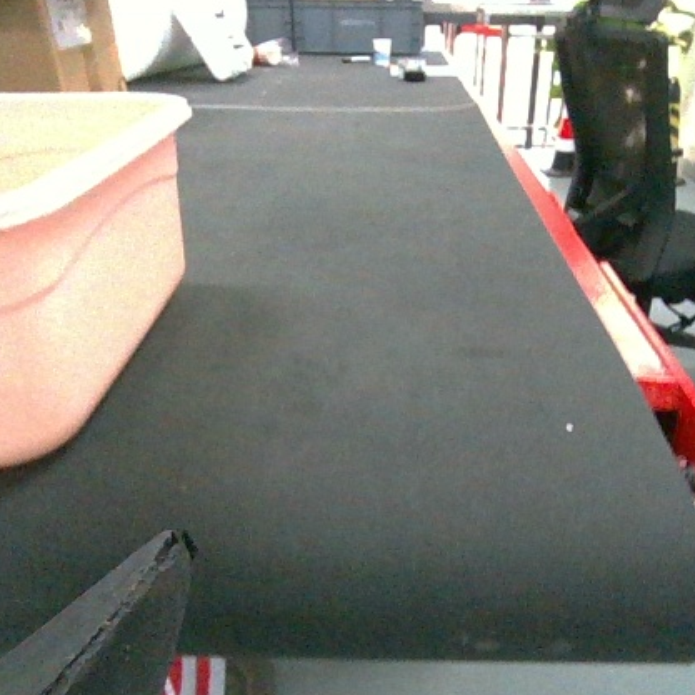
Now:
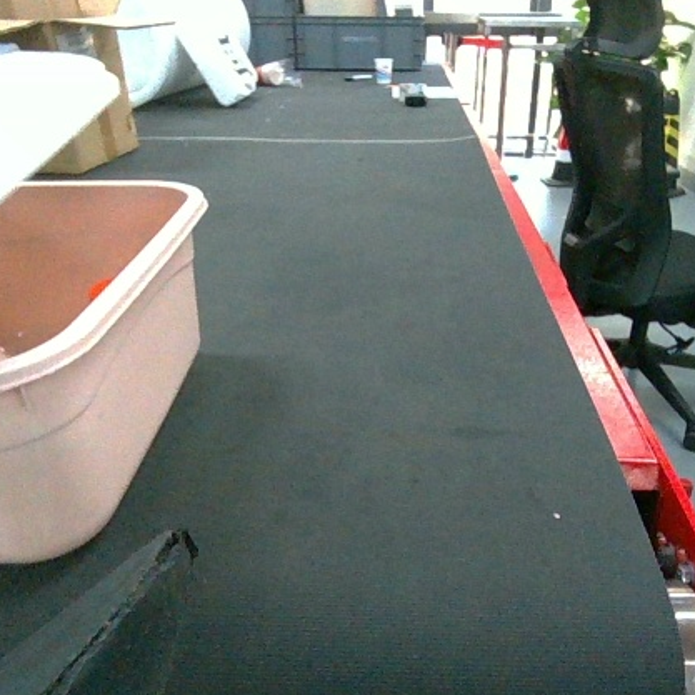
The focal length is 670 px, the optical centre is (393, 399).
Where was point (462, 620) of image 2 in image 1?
[468, 528]
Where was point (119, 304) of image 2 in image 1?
[88, 173]
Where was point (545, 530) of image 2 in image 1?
[557, 441]
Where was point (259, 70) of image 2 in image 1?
[255, 49]
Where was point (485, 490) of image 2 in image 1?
[491, 405]
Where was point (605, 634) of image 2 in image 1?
[626, 542]
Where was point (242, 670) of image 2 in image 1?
[224, 579]
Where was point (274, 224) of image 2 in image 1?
[268, 176]
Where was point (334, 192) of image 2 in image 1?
[330, 150]
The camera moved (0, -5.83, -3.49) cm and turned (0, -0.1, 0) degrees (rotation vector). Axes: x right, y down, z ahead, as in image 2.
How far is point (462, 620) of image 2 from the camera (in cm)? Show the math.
Same point in image 1: (468, 528)
Lens distortion: small
Corrected for the turn = (468, 528) rotated by (0, 0.1, 0) degrees = (469, 528)
Parallax in y = 528 − 620 = -92 px
Pixels from centre = 528 − 399 = 129 px
Depth = (focal length × move down − pixels from centre × move ahead) / parallax = (670 × (-5.83) − 129 × (-3.49)) / (-92) = (-3906.1 − (-450.21)) / (-92) = -3455.89 / (-92) = 37.6 cm
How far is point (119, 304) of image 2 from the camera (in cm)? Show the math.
Same point in image 1: (88, 173)
Lens distortion: small
Corrected for the turn = (88, 173) rotated by (0, 0.1, 0) degrees = (89, 173)
Parallax in y = 173 − 304 = -131 px
Pixels from centre = 173 − 399 = -226 px
Depth = (focal length × move down − pixels from centre × move ahead) / parallax = (670 × (-5.83) − (-226) × (-3.49)) / (-131) = (-3906.1 − 788.74) / (-131) = -4694.84 / (-131) = 35.8 cm
